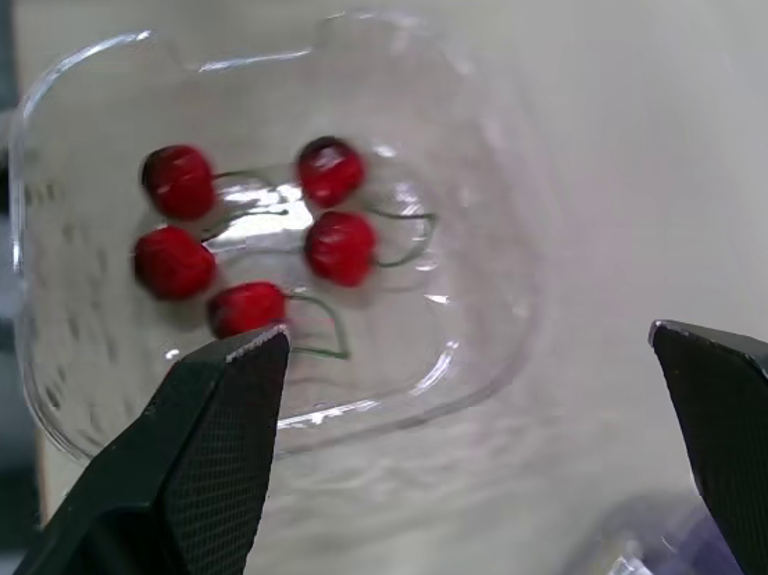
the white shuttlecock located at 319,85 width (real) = Not in the image
